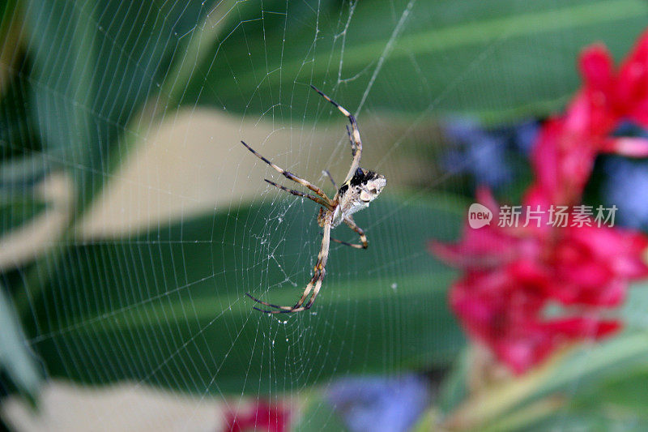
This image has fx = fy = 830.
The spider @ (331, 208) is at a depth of 16.0 cm.
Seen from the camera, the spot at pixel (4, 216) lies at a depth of 17.1 cm.
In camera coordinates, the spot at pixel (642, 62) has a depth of 16.2 cm.
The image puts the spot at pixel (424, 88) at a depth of 20.6 cm.
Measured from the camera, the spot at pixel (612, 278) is 16.0 cm away.
